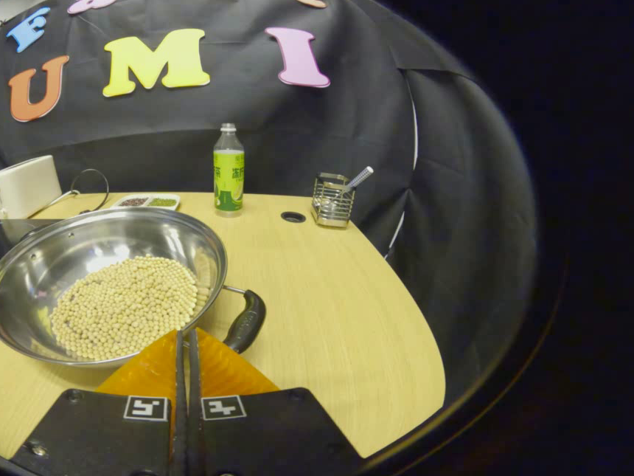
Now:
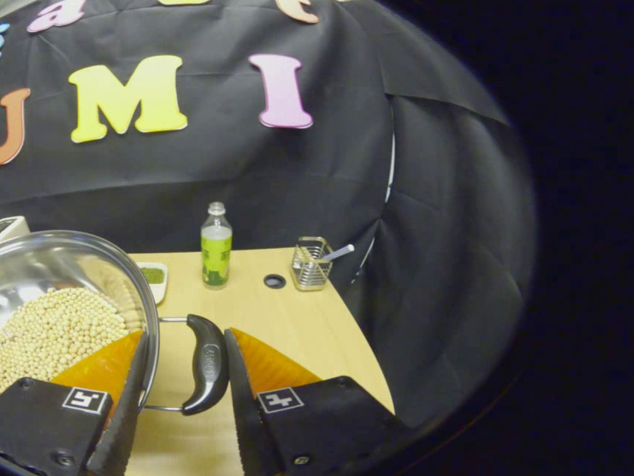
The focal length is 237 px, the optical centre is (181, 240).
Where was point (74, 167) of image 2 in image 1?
[103, 118]
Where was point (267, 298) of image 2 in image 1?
[286, 231]
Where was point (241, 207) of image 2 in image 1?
[264, 157]
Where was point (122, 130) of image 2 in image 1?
[149, 85]
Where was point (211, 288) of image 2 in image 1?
[223, 214]
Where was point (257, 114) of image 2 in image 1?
[276, 73]
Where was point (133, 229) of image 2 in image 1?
[157, 172]
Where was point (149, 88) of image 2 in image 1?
[175, 53]
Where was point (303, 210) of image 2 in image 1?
[327, 168]
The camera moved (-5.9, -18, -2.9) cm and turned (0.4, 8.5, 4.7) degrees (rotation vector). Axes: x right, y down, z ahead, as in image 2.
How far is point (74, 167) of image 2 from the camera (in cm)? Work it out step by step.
Match in image 1: (103, 118)
Lens distortion: too large to triangulate
Estimated depth: about 66.1 cm
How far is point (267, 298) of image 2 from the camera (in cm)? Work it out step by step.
Match in image 1: (286, 231)
Lens distortion: too large to triangulate
Estimated depth: about 48.5 cm
